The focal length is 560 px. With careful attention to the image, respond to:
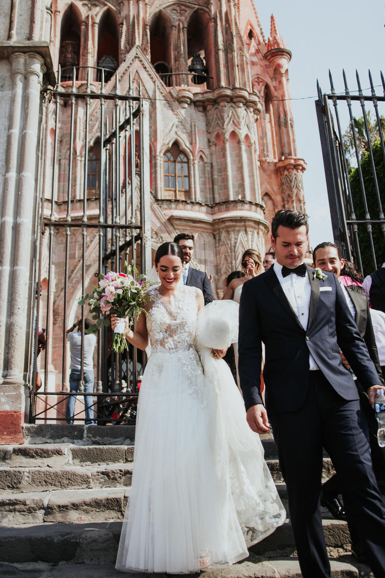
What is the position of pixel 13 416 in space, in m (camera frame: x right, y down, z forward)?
(-1.67, 1.19, 5.24)

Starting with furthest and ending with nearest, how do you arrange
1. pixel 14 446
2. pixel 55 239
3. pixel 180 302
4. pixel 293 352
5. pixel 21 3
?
pixel 55 239 > pixel 21 3 > pixel 14 446 > pixel 180 302 > pixel 293 352

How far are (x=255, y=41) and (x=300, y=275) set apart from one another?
31.1 m

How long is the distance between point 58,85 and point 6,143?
4.79ft

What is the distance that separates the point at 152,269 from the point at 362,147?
21.0 metres

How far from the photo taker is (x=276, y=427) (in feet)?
9.57

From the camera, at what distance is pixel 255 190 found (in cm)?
2266

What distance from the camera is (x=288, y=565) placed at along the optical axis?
3239 millimetres

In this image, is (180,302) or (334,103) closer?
(180,302)

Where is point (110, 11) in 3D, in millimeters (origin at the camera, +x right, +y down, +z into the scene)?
(-3901, -13183, 25818)

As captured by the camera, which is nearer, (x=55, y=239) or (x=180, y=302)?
(x=180, y=302)

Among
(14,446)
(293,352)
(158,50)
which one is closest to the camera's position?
(293,352)

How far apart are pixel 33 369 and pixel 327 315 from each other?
3785 mm

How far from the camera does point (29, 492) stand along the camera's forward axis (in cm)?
430

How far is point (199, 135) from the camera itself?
918 inches

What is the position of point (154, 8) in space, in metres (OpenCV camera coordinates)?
(-1.82, -13.42, 26.00)

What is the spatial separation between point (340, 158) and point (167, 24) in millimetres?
22069

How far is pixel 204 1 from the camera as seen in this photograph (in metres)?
26.6

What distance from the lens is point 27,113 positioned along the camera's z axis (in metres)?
6.29

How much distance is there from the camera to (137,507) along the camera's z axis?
321 centimetres

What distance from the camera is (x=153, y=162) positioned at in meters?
22.3

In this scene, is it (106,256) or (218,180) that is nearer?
(106,256)

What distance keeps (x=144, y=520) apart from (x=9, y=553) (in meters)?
0.91
